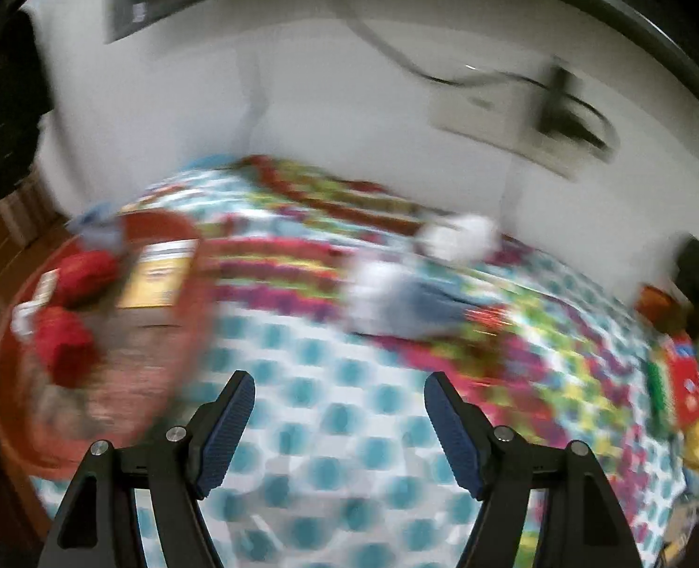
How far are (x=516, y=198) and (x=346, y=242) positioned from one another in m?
0.209

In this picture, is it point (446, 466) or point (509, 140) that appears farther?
point (509, 140)

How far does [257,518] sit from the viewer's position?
129 millimetres

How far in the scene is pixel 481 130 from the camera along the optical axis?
25.7 cm

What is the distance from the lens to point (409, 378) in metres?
0.207

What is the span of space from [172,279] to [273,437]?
15.9cm

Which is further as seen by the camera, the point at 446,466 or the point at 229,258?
the point at 229,258

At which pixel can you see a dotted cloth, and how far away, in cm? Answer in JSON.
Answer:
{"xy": [340, 451], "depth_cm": 16.7}

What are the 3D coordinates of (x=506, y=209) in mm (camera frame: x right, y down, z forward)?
(191, -93, 307)

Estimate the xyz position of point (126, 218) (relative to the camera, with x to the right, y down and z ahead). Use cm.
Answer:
(-28.7, -9.1, 28.6)

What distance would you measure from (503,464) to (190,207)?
1.255ft

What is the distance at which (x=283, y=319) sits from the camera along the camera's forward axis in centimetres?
23.6

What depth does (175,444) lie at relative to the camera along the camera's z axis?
62mm

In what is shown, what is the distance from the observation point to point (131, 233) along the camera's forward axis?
0.978ft

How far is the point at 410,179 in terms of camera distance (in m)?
0.342

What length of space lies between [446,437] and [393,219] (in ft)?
0.939

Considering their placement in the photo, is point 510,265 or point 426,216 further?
point 426,216

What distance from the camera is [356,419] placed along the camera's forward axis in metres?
0.183
